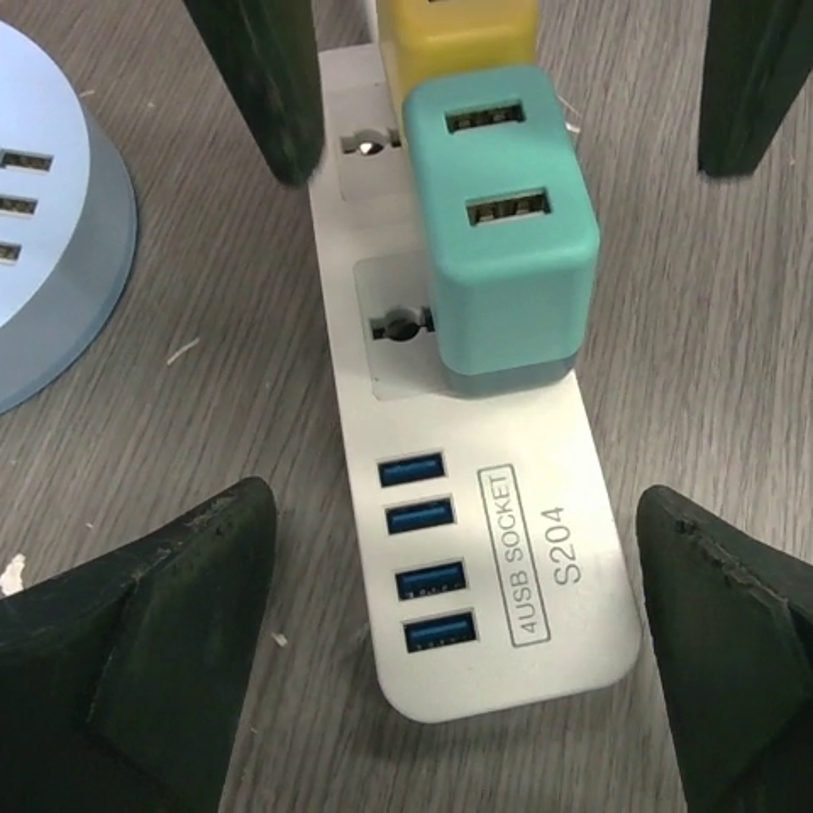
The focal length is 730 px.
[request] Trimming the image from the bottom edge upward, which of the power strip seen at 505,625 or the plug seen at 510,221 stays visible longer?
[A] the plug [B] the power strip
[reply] A
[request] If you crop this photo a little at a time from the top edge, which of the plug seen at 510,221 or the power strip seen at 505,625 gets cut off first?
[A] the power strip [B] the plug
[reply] B
